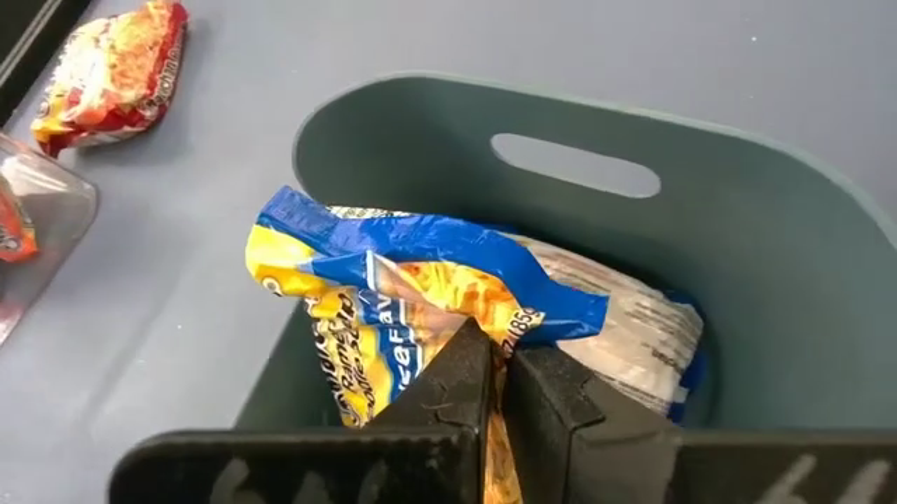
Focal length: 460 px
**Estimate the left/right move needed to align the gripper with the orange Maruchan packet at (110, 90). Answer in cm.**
Left by 26.9cm

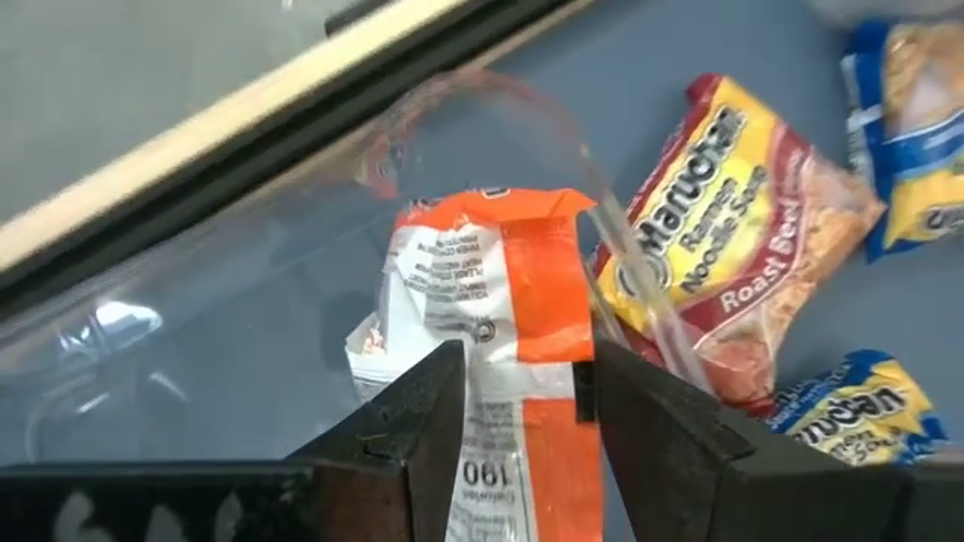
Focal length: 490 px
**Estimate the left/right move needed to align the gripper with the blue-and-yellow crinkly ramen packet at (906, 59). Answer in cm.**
Right by 18.8cm

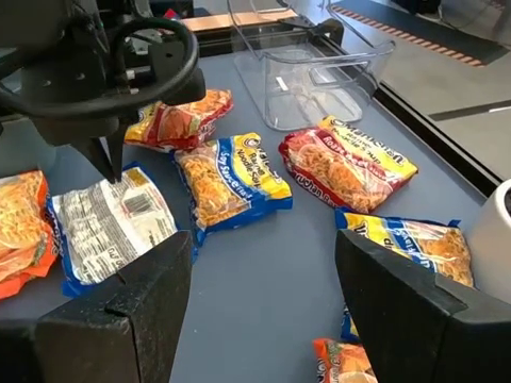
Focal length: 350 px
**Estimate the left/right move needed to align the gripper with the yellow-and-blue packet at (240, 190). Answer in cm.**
Left by 1.1cm

